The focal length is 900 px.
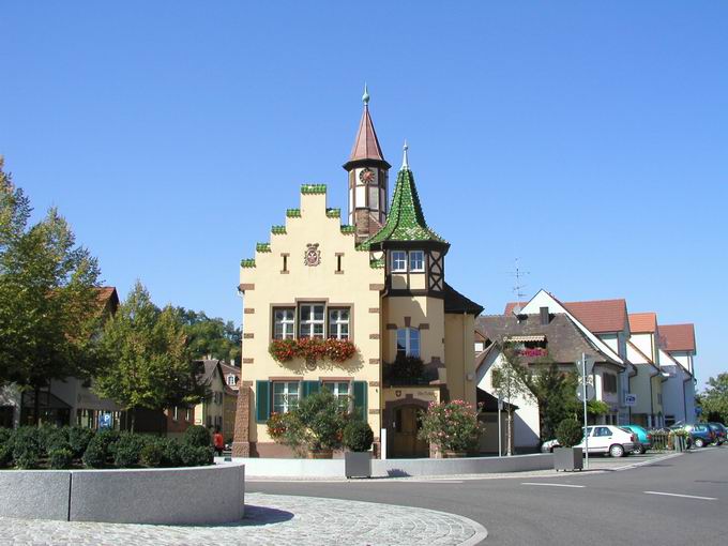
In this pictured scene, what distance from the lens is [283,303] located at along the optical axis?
3628cm

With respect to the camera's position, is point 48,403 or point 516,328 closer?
point 48,403

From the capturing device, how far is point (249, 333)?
1425 inches

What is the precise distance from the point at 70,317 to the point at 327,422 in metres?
12.9

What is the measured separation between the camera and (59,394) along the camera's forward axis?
1837 inches

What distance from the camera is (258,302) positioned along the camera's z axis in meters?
36.3

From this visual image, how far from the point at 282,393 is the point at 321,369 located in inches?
72.8

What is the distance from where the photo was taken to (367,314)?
36188 mm

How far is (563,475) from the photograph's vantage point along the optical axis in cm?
2759

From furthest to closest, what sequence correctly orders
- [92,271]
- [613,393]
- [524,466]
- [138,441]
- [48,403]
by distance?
[613,393] → [48,403] → [92,271] → [524,466] → [138,441]

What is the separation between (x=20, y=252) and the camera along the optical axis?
3338cm

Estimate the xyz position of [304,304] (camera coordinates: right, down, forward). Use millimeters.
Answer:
(-2403, 1277, 36281)

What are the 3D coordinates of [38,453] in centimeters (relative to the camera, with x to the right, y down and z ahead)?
(-491, 272, 1350)

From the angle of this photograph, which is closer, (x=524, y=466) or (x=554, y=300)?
(x=524, y=466)

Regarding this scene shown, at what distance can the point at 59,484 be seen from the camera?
40.9 ft

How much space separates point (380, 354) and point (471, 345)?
705 centimetres

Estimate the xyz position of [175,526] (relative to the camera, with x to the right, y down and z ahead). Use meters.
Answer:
(-2.75, 3.68, 13.05)

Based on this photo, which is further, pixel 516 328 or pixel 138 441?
pixel 516 328

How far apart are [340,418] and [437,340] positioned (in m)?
9.21

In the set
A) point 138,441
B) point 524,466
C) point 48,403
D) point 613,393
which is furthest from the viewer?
point 613,393

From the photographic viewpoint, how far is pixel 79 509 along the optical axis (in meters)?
12.5

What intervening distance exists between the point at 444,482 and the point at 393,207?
18503 millimetres

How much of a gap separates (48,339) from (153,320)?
1800cm
